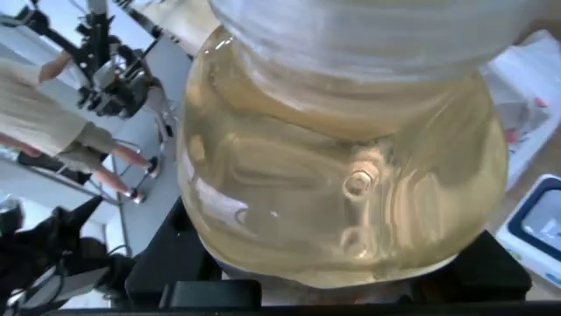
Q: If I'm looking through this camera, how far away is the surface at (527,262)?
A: 34.2 cm.
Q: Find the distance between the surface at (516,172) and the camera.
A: 37.2 cm.
